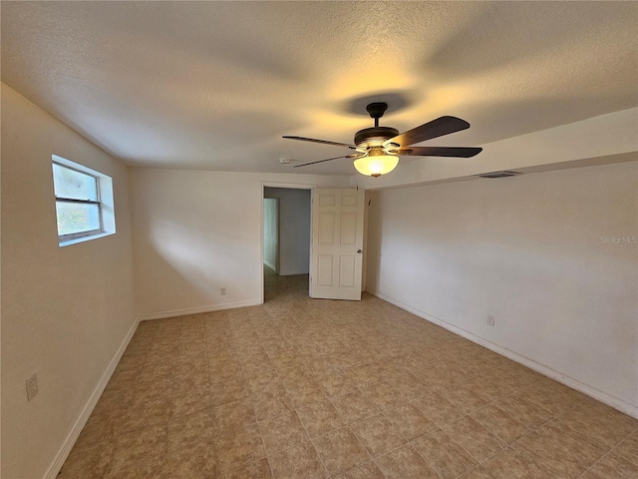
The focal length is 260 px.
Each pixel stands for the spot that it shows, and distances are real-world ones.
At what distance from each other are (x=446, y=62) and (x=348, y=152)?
161cm

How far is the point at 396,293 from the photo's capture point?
4.50 metres

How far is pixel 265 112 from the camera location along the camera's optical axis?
1.72 m

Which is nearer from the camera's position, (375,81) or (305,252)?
(375,81)

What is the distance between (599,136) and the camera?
6.01 feet

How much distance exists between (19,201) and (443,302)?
416cm

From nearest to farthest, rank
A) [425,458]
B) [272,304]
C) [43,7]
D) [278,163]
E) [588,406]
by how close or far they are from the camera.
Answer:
[43,7] < [425,458] < [588,406] < [278,163] < [272,304]

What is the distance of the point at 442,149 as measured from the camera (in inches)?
65.1

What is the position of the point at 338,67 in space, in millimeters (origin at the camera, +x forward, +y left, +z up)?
(1194, -88, 778)

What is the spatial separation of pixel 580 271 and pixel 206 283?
175 inches

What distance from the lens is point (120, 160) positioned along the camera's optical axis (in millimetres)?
3098

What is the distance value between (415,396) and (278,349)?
1.48 metres

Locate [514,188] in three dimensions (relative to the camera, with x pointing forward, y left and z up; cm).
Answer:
(281, -208, 55)

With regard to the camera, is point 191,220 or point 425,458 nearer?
point 425,458

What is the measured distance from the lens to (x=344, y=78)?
1.29 meters

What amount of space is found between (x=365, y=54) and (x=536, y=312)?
298 centimetres

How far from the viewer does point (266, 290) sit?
5.20 metres

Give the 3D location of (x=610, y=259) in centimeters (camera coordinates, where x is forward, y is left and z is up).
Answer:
(221, -244, -17)

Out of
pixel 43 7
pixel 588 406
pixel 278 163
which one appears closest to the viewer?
pixel 43 7

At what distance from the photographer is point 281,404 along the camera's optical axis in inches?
84.8

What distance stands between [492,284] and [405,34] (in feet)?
9.79

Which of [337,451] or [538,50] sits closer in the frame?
[538,50]

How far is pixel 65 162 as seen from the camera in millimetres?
1943
